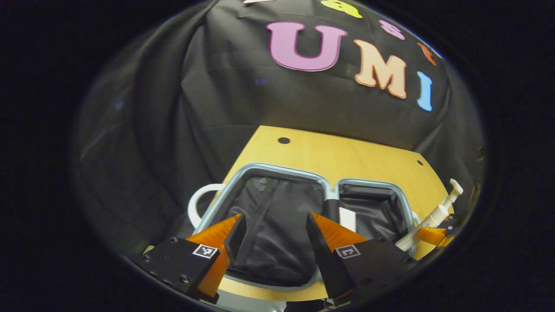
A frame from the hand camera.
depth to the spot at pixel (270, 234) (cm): 21.7
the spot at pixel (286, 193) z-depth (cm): 31.1
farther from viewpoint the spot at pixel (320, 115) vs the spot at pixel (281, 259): spot at pixel (320, 115)
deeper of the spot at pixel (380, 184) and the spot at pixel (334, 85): spot at pixel (334, 85)
